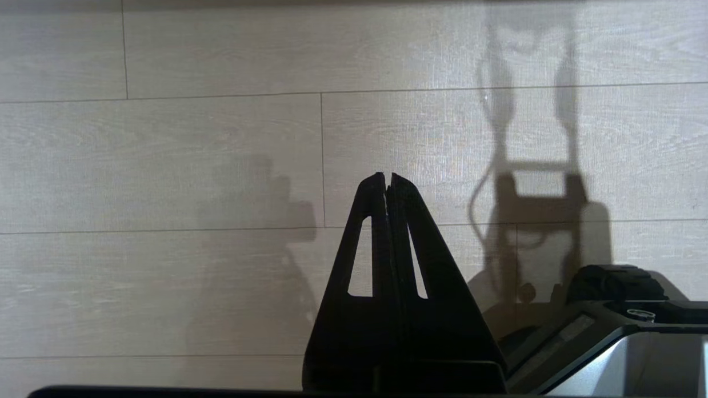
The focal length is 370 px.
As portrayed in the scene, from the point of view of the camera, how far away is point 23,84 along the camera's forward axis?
549 mm

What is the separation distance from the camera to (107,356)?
57.5cm

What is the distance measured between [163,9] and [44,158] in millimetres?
287

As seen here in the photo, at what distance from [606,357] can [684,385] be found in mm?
68

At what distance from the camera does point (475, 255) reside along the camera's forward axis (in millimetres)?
552

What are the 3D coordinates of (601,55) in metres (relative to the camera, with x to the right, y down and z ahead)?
(0.351, -0.204, 0.524)

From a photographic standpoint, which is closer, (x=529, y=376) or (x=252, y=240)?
(x=529, y=376)

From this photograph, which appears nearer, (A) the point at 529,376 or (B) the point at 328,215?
(A) the point at 529,376

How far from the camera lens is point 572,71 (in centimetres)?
52.8

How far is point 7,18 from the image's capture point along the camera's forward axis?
1.778ft

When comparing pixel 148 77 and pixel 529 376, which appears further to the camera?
pixel 148 77

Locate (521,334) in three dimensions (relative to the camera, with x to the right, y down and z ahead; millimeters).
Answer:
(250, 202, 551)

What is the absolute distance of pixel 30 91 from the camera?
55.0 centimetres

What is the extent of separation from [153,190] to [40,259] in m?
0.213

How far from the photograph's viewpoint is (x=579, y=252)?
1.798 feet

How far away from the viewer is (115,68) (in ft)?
1.786

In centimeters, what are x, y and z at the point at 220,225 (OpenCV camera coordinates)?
(-19.9, 3.9, 55.7)

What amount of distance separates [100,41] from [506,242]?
667 mm

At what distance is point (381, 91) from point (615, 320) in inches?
15.29

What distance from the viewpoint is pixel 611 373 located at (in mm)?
311

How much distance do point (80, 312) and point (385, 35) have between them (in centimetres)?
62.7
